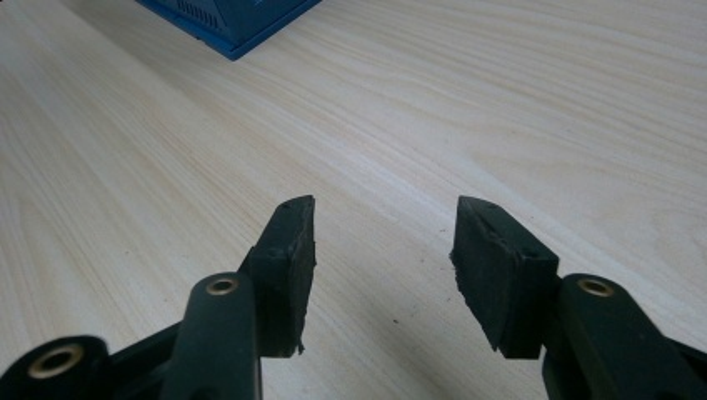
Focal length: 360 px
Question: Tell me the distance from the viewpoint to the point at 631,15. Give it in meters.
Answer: 0.21 meters.

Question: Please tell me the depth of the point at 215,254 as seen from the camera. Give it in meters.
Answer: 0.17 meters.

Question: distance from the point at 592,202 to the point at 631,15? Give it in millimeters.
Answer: 140 millimeters.

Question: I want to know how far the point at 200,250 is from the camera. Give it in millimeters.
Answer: 172 millimeters.

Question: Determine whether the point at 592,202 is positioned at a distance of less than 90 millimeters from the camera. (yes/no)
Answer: No.

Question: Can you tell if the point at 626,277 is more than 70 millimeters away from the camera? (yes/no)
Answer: Yes.

